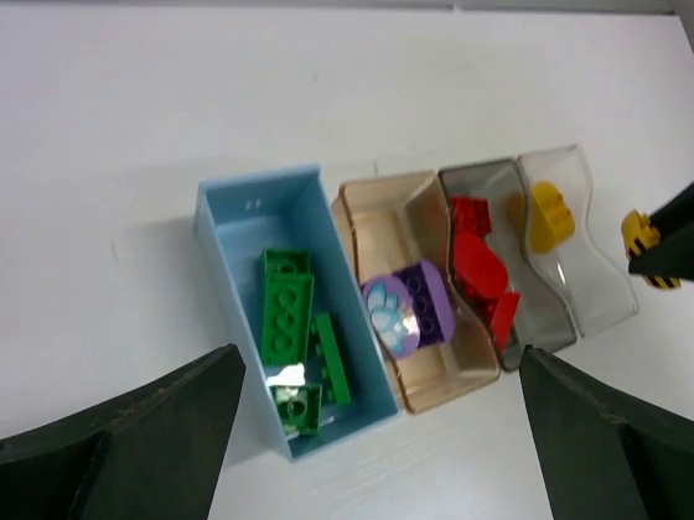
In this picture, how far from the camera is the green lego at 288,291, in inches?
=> about 12.9 in
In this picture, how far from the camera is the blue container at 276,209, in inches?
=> about 13.8 in
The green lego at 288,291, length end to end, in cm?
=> about 6.3 cm
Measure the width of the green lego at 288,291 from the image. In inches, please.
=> about 1.2 in
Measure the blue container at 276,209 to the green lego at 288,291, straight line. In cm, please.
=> about 6.6 cm
